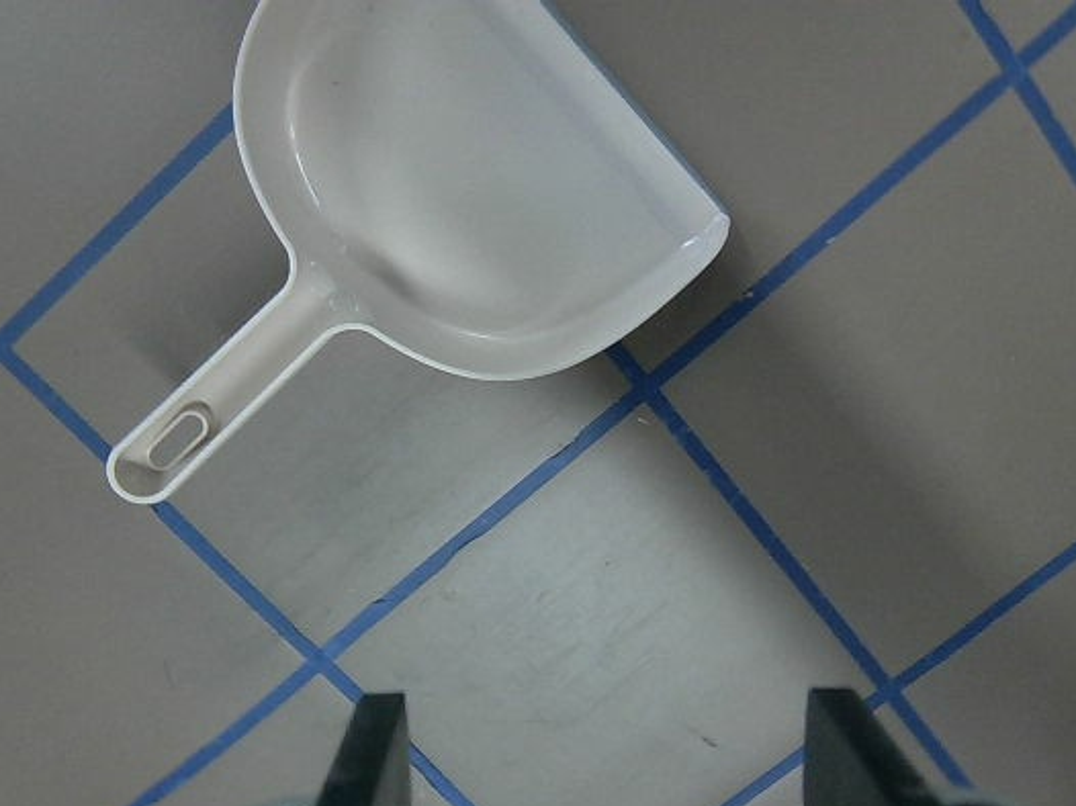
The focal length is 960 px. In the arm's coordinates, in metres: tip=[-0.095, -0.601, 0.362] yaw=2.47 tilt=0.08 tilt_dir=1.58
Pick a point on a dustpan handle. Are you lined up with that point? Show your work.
Dustpan handle: pixel (281, 338)
Where the gripper would land: (540, 379)
Offset right in the image ~ -0.117 m
Offset up in the image ~ 0.033 m
Image right, in the arm's axes = (cos(yaw), sin(yaw)) = (cos(2.47), sin(2.47)) = (-0.783, 0.622)
Image up, in the arm's axes = (-sin(yaw), cos(yaw)) = (-0.622, -0.783)
Move = offset right * image right + offset up * image up = -0.117 * (-0.783, 0.622) + 0.033 * (-0.622, -0.783) = (0.071, -0.099) m
Target = tip + move = (-0.095, -0.601) + (0.071, -0.099) = (-0.024, -0.700) m
Distance to move = sqrt(0.071**2 + (-0.099)**2) = 0.122 m
Lined up (within 0.02 m)? 0.122 >= 0.02, so no
